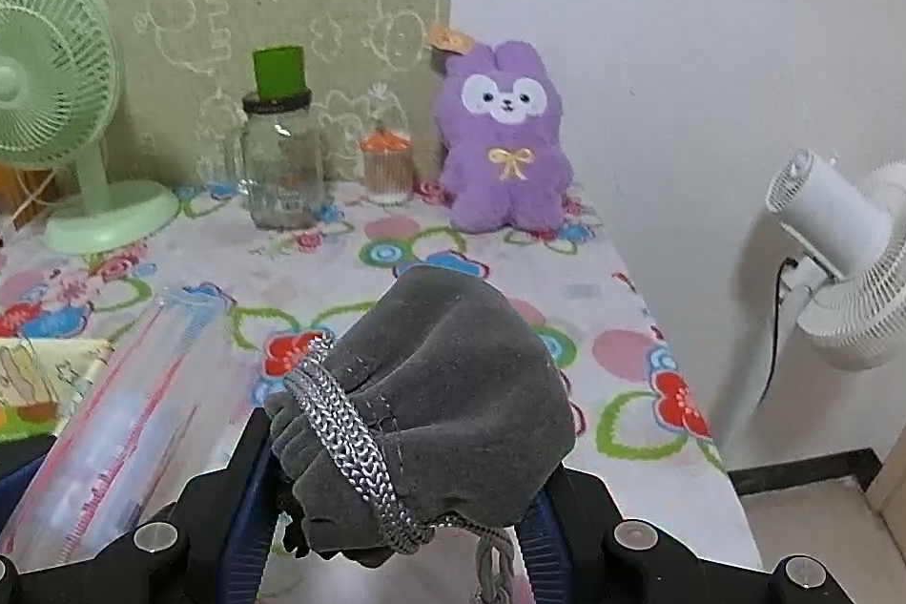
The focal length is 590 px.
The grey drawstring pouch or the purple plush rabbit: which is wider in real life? purple plush rabbit
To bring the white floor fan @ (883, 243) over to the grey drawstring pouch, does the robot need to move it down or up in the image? down
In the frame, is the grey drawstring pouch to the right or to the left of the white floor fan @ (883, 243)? left
